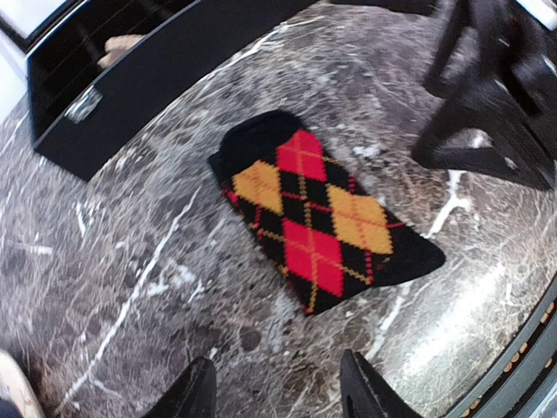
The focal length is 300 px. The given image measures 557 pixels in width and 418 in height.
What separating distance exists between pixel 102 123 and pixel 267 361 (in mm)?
240

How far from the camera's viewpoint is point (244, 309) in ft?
0.64

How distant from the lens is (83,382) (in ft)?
0.66

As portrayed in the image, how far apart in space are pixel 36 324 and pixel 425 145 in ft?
1.23

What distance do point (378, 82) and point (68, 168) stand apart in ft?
0.96

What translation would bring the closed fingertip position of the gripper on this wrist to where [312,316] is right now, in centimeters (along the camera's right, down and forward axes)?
(2.4, 1.6, 9.2)

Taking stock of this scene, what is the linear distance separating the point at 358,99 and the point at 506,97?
0.535 feet

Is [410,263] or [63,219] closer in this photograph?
[410,263]

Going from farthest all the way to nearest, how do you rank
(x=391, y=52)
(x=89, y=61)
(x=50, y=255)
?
(x=89, y=61) → (x=50, y=255) → (x=391, y=52)

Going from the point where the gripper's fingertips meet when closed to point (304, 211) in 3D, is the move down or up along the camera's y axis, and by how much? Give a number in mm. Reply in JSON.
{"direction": "up", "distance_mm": 51}

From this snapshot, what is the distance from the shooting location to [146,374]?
19.3cm

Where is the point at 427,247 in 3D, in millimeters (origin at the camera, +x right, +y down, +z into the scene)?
(101, 24, 175)

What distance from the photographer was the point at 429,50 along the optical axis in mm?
225

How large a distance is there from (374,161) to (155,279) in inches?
7.37

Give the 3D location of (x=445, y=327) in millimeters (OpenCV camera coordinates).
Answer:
(111, 75, 159)

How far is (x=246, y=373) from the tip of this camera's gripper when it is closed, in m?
0.11

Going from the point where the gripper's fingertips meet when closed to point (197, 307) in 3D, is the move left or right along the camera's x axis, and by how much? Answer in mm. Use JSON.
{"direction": "left", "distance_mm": 55}

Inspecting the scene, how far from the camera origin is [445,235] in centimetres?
17.7

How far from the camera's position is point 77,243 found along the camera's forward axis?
0.25 meters

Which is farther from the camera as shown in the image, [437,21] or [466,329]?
[437,21]

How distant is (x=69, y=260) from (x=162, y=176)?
13.1cm

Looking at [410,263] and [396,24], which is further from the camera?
[396,24]

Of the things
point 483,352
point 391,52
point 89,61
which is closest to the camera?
point 483,352

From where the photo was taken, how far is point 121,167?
26.1 centimetres

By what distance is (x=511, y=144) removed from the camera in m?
0.09

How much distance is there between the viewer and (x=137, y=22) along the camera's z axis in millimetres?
307

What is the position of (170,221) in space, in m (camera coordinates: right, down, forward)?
(-0.080, 0.009, 0.229)
